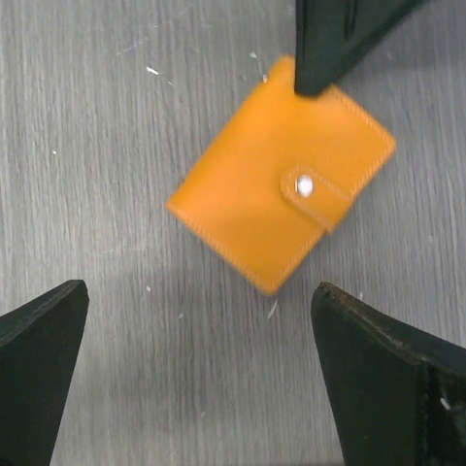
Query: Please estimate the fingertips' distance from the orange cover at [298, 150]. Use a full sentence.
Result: Measured at the fingertips, my distance to the orange cover is 4.1 inches.
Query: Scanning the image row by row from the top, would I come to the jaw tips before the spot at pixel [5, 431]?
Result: Yes.
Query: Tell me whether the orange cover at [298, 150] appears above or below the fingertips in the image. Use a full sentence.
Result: The orange cover at [298, 150] appears above the fingertips in the image.
